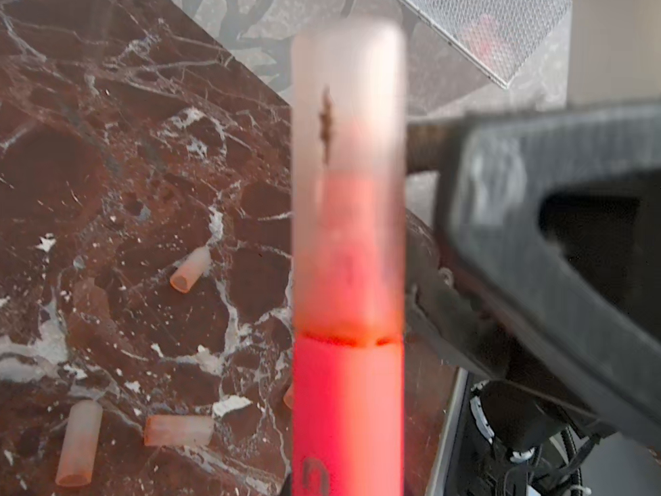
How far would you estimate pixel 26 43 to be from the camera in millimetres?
430

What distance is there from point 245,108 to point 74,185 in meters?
0.262

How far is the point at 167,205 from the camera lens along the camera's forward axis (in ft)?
1.288

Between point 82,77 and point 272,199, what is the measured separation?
0.209m

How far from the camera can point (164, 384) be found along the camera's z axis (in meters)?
0.292

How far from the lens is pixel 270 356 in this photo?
348 millimetres

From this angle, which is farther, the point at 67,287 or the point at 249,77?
the point at 249,77

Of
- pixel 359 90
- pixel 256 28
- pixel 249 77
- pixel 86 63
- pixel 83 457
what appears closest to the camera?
pixel 359 90

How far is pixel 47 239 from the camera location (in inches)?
12.36

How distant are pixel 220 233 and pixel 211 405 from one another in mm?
152

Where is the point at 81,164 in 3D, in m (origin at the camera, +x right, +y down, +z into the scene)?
(-0.198, -0.063, 0.371)

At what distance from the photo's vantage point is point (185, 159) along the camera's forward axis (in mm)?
444

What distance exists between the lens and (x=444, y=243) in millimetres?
51

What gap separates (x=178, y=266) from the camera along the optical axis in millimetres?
357

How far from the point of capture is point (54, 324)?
28.0cm

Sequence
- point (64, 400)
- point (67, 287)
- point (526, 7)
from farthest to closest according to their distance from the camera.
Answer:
point (526, 7) → point (67, 287) → point (64, 400)

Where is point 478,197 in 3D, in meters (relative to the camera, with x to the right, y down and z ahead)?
(0.017, -0.005, 0.051)

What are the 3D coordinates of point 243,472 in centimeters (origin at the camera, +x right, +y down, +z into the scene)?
(-5.2, 12.7, 28.2)

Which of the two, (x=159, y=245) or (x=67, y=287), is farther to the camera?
(x=159, y=245)

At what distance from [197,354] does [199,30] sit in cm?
48.6

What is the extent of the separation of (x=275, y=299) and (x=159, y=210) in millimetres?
119

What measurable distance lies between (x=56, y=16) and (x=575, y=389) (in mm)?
577
